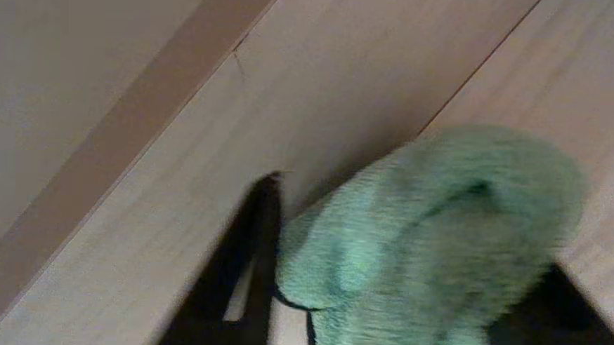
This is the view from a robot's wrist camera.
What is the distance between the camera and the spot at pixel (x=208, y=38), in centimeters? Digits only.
11.7

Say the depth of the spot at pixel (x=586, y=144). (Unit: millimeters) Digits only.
213

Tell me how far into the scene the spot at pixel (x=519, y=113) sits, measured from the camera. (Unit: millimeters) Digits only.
229

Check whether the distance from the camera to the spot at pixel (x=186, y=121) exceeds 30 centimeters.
no

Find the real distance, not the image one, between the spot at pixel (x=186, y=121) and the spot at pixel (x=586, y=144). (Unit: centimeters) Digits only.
19.0

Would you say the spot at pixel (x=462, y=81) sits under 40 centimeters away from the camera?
yes

